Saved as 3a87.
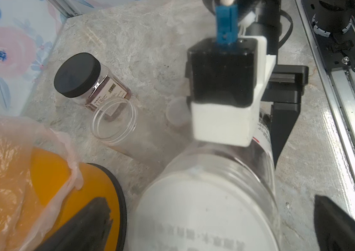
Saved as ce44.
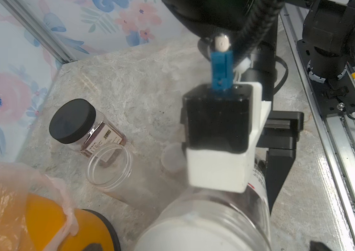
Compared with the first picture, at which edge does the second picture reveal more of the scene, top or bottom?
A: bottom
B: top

B

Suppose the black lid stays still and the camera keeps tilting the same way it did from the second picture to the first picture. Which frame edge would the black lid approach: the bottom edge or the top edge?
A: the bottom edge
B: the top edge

B

